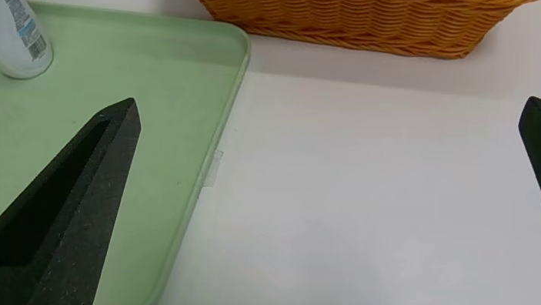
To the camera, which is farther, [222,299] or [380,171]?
[380,171]

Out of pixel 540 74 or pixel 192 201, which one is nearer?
pixel 192 201

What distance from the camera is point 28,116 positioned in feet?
1.244

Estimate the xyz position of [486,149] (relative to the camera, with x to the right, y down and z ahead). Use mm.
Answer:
(153, -2, 350)

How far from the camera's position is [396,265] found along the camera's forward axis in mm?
295

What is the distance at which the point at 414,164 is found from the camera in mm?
342

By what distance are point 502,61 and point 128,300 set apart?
338 millimetres

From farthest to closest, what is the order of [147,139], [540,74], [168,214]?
[540,74] → [147,139] → [168,214]

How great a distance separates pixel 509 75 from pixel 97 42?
34.7 centimetres

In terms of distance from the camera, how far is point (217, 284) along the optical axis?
291 mm

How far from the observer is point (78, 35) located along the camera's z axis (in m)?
0.440

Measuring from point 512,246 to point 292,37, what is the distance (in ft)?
0.781

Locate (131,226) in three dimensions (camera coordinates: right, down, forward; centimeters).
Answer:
(-8.6, 4.6, 31.7)

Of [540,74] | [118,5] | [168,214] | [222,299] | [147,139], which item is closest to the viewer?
[222,299]

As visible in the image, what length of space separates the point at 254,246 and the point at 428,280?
104 mm

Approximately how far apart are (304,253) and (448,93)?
180 millimetres

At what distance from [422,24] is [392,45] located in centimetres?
4.0

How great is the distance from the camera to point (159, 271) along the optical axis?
0.295m

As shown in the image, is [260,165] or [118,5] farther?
[118,5]

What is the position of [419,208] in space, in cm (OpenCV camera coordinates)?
(9.6, 3.6, 32.0)

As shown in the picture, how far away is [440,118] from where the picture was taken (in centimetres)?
36.9

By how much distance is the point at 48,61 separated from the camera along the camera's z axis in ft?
1.359

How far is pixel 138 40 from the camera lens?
43.4cm
